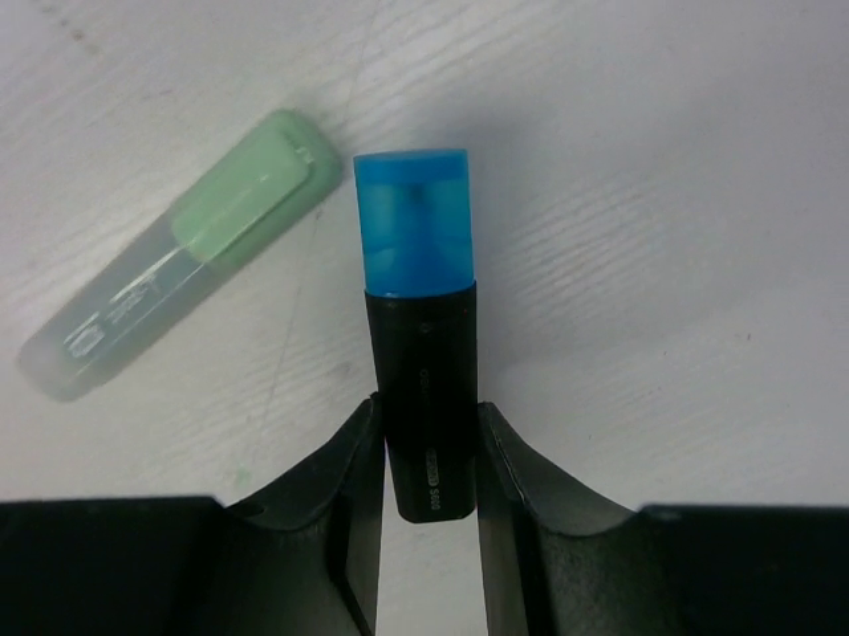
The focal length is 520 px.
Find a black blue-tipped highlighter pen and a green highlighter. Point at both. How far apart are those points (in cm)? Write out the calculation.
Black blue-tipped highlighter pen: pixel (411, 192), depth ≈ 11.3 cm
Green highlighter: pixel (279, 172), depth ≈ 13.2 cm
Offset in the image plane ≈ 3.6 cm
Depth offset = 13.2 − 11.3 = 1.9 cm
Straight-line distance = √(offset in the image plane² + depth offset²) = √(3.6² + 1.9²) = 4.1 cm
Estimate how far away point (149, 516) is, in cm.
3.3
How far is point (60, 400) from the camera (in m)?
0.176
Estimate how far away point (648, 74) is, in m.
0.137
